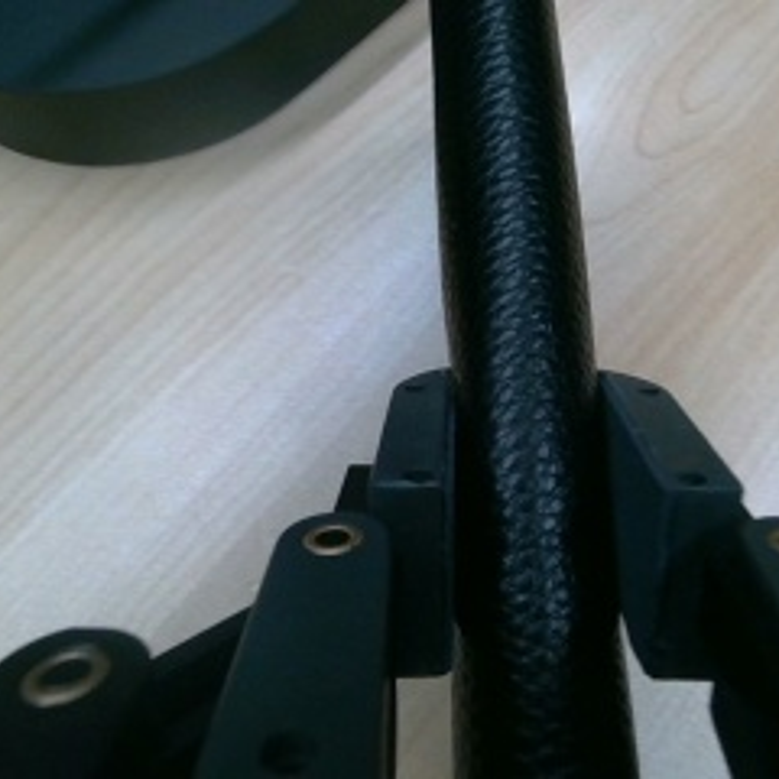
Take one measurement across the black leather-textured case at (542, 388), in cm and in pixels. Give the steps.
Real size ≈ 2.1 cm
Endpoints: (456, 391), (599, 387)
Size in the image = √((599 - 456)² + (391 - 387)²) = 143 px
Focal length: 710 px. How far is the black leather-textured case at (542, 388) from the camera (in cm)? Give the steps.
Depth = focal length × real size / size in the image = 710 × 2.1 / 143 = 10.4 cm
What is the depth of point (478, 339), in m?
0.100
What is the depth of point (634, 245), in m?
0.198
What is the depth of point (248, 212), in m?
0.204
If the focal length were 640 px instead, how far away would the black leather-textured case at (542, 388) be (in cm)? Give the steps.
Depth = focal length × real size / size in the image = 640 × 2.1 / 143 = 9.4 cm
